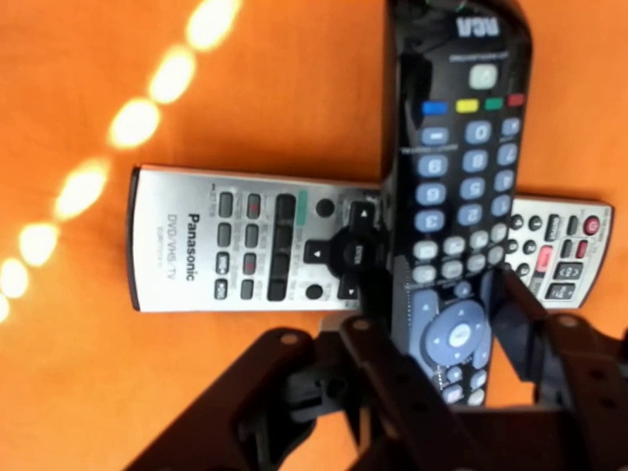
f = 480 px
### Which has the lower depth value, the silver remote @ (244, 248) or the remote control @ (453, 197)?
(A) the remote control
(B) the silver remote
(A) the remote control

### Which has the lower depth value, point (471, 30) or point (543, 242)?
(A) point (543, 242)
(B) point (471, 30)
(B) point (471, 30)

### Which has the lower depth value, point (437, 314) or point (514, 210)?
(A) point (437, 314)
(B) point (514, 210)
(A) point (437, 314)

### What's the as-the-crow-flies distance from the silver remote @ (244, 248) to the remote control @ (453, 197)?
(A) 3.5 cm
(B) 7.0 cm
(B) 7.0 cm

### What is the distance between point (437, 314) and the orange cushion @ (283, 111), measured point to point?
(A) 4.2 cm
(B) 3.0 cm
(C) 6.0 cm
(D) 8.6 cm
(D) 8.6 cm

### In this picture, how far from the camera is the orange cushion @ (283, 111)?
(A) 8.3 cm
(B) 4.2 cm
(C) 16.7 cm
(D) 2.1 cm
(C) 16.7 cm

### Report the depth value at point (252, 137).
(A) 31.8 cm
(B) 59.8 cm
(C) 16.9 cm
(C) 16.9 cm

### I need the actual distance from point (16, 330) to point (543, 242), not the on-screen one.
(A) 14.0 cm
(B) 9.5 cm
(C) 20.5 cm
(C) 20.5 cm

